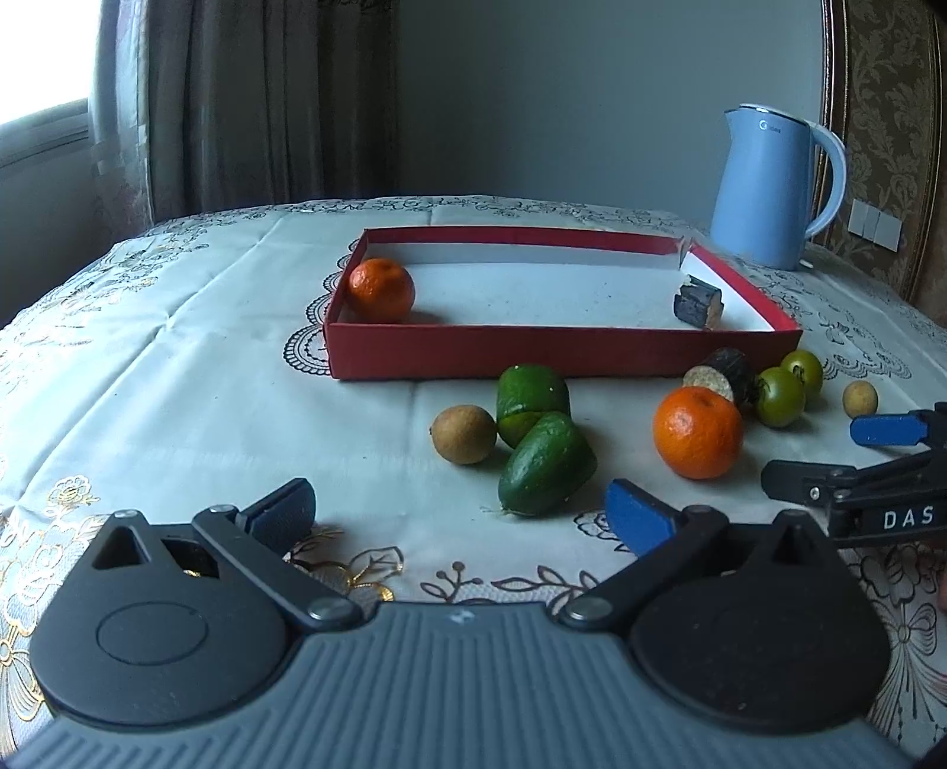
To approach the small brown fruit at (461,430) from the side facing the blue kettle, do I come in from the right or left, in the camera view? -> Right.
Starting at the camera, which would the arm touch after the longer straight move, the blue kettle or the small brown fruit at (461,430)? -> The blue kettle.
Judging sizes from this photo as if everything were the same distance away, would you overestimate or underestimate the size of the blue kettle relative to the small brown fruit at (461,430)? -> Underestimate.
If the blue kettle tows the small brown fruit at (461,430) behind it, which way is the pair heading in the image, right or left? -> Right.
